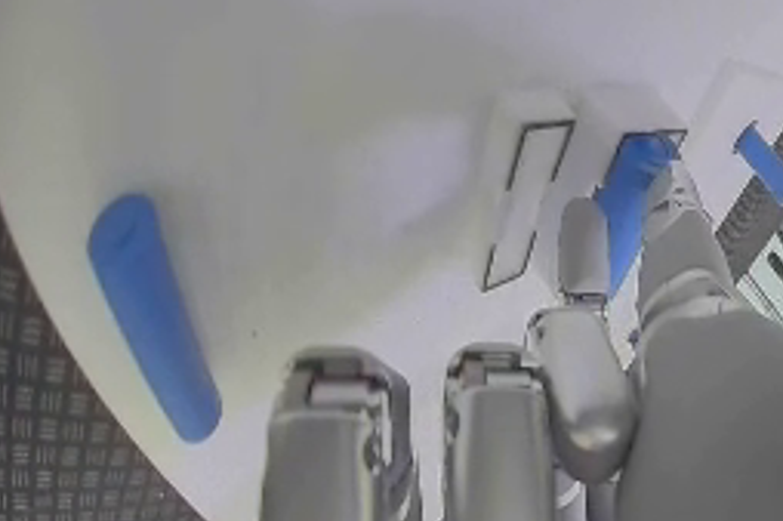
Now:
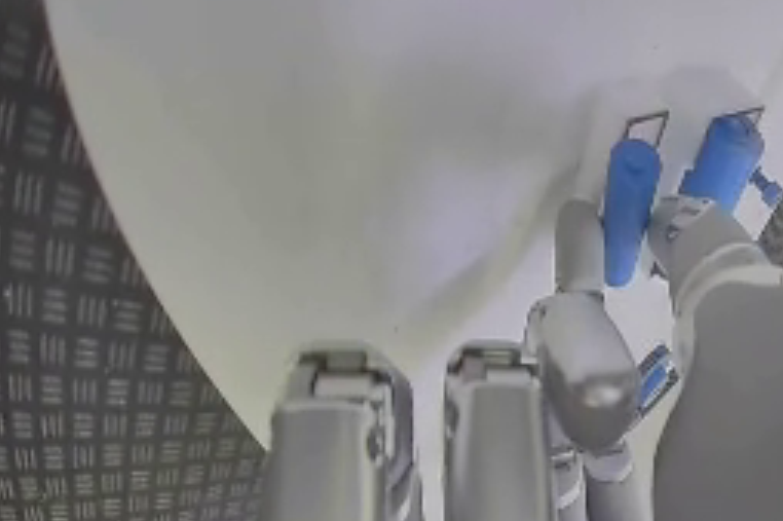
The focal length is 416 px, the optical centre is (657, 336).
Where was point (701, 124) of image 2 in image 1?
[612, 139]
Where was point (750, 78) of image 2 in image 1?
[679, 99]
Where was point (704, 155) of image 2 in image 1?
[614, 173]
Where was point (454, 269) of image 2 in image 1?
[341, 267]
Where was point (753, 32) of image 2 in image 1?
[685, 52]
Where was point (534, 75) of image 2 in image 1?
[430, 69]
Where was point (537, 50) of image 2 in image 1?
[434, 43]
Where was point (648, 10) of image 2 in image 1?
[564, 13]
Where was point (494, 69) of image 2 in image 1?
[385, 58]
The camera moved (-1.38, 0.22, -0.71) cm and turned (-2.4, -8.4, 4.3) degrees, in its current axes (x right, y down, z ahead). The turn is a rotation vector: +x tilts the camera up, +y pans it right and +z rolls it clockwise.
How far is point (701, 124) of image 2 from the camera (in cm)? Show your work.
Same point in image 1: (612, 139)
Lens distortion: too large to triangulate
Depth by eye ≈ 13.6 cm
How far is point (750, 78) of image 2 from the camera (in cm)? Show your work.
Same point in image 1: (679, 99)
Lens distortion: too large to triangulate
Depth by eye ≈ 17.1 cm
